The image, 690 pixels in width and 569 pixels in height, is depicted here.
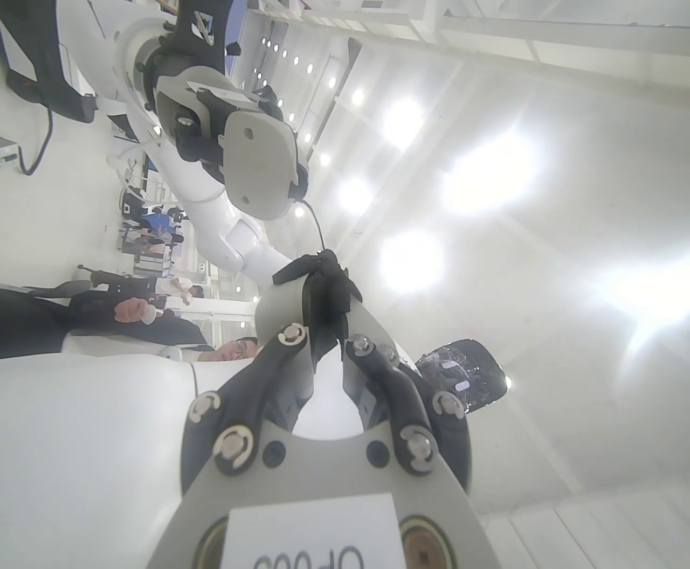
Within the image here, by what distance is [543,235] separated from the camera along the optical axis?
405.7 centimetres

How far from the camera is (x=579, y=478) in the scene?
3.656 metres

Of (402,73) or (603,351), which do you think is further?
(402,73)

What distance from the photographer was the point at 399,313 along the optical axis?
5.370 meters

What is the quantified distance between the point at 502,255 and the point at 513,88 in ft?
9.304

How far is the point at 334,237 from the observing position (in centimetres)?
613.9

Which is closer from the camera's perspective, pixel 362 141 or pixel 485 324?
pixel 485 324

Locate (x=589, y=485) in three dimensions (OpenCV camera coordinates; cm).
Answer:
(380.6, 300.1, 354.8)

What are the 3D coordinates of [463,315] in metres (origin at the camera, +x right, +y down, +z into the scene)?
(2.581, 0.642, 4.698)

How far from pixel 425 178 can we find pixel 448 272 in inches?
77.72

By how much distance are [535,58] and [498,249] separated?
3.101 m

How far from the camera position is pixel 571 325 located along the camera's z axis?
3.914 m

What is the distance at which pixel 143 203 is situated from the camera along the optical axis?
4.384 m

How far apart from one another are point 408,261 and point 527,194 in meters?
2.254

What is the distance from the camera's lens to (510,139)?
4176mm

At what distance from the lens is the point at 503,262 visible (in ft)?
14.224

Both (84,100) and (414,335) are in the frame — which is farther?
(414,335)
